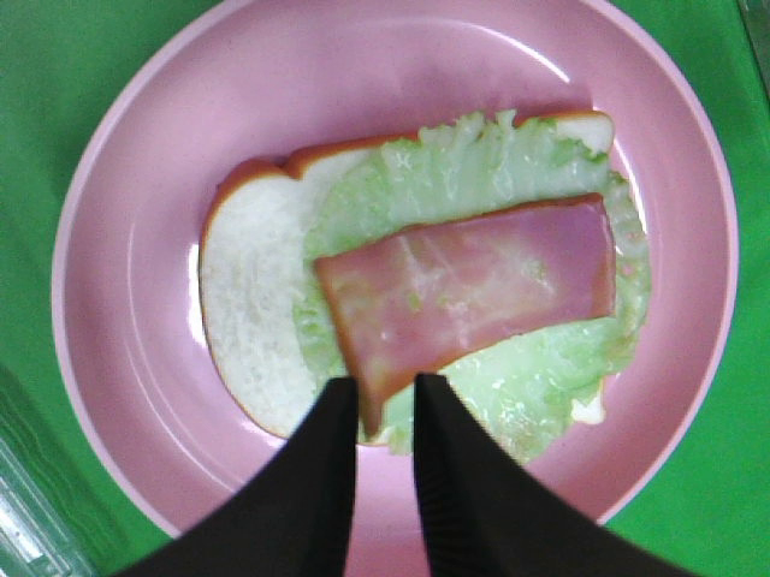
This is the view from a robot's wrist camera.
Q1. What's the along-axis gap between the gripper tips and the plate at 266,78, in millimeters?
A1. 82 mm

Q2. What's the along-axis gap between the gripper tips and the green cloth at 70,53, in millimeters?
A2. 89 mm

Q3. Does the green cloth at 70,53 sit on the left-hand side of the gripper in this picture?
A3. Yes

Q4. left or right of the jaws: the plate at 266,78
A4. Left

